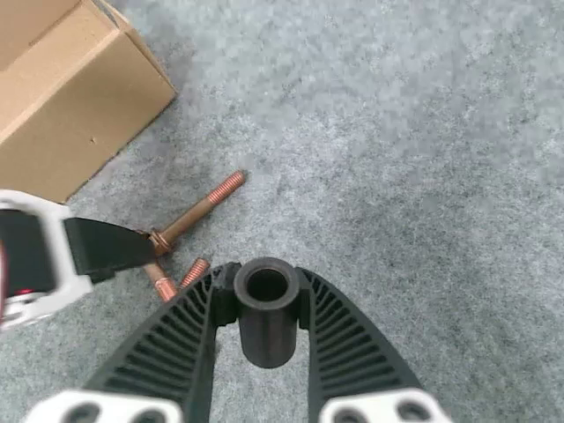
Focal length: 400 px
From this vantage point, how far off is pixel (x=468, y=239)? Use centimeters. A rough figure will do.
approx. 21 cm
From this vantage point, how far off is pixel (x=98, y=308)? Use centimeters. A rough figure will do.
approx. 26 cm
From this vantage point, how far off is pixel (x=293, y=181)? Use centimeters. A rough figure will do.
approx. 25 cm
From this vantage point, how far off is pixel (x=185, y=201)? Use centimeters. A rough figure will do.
approx. 27 cm
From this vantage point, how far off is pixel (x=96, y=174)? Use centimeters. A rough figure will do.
approx. 30 cm
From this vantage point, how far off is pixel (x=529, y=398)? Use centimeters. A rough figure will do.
approx. 18 cm
